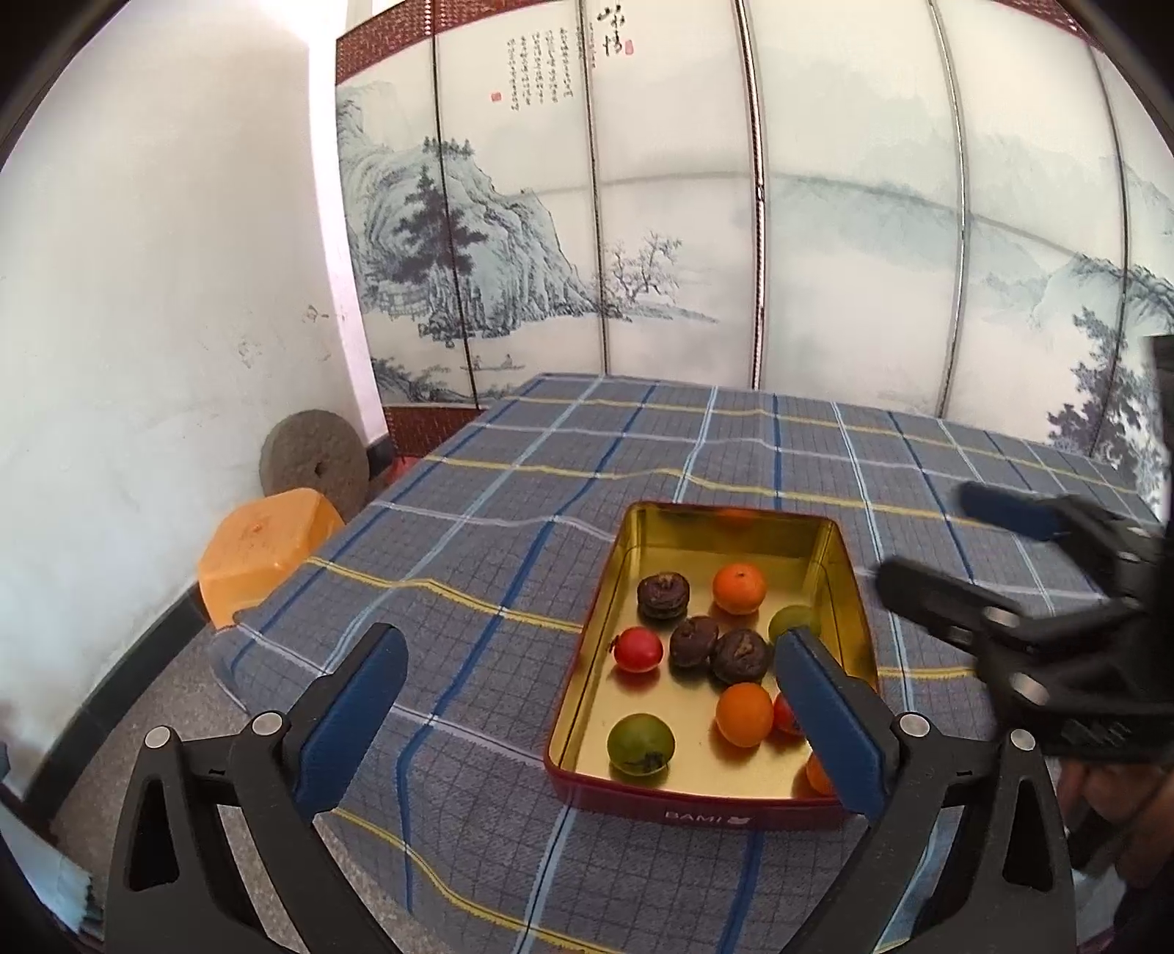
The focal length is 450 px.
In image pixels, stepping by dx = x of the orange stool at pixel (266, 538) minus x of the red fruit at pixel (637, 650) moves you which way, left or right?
left
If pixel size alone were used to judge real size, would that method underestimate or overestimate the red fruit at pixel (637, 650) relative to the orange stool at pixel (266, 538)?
overestimate
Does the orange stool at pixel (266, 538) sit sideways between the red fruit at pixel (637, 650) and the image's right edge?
no
